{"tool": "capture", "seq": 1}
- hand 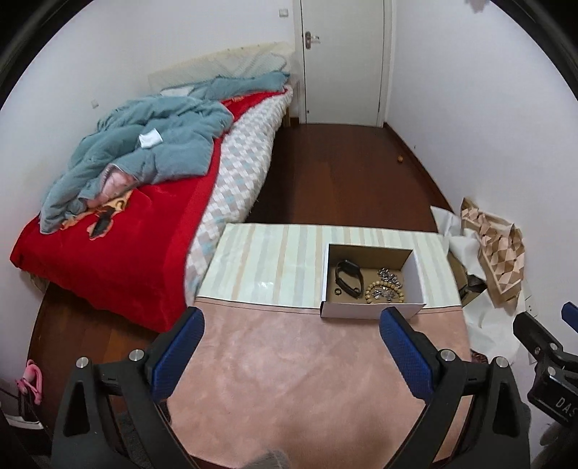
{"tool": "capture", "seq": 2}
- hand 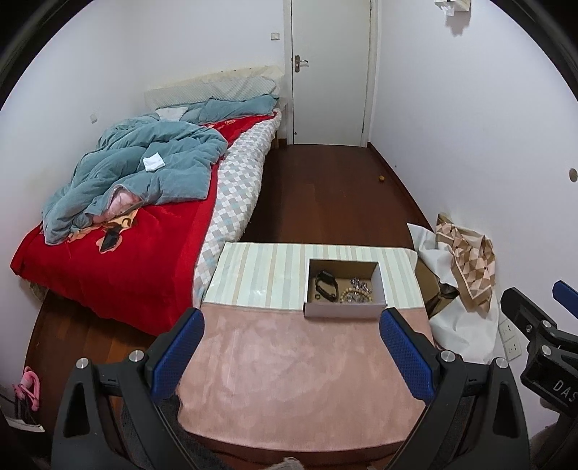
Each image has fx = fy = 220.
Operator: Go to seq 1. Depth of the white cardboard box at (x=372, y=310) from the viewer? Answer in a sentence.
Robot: Relative to the camera, the white cardboard box at (x=372, y=310) sits at a depth of 344 millimeters.
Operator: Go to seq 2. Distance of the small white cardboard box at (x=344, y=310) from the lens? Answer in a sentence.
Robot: The z-distance from the camera to the small white cardboard box at (x=344, y=310) is 457 millimeters.
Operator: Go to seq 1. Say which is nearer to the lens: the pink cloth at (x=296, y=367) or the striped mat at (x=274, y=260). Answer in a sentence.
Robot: Weighing the pink cloth at (x=296, y=367) against the striped mat at (x=274, y=260) for camera distance, the nearer is the pink cloth.
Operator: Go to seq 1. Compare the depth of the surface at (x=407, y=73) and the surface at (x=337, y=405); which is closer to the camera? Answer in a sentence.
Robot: Of the surface at (x=407, y=73) and the surface at (x=337, y=405), the one in front from the camera's view is the surface at (x=337, y=405).
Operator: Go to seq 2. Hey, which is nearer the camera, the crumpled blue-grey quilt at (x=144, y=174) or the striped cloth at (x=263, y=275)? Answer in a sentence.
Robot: Weighing the crumpled blue-grey quilt at (x=144, y=174) against the striped cloth at (x=263, y=275) for camera distance, the nearer is the striped cloth.
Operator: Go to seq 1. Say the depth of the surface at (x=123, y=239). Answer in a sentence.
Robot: The camera is separated from the surface at (x=123, y=239) by 463 millimeters.
